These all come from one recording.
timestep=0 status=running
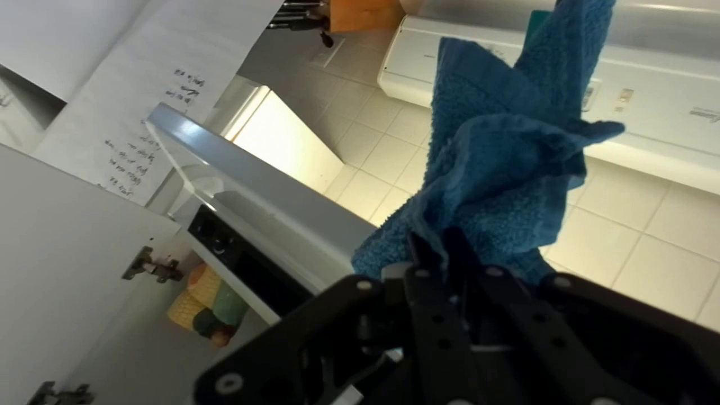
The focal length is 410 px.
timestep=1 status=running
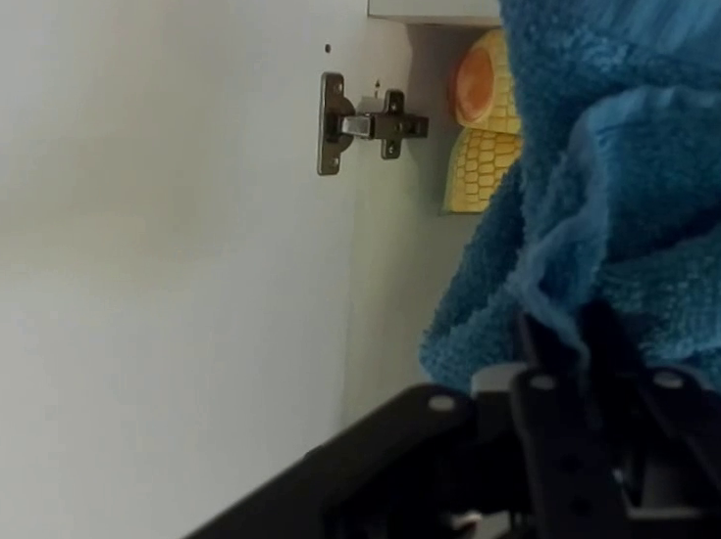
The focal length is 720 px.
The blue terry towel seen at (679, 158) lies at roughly 144 mm from the camera.
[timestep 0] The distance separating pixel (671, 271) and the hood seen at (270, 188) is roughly 665 mm.
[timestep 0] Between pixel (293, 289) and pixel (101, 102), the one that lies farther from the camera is pixel (101, 102).
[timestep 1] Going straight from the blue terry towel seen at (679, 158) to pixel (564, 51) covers 33 mm.
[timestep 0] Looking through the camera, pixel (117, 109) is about 1011 mm away.
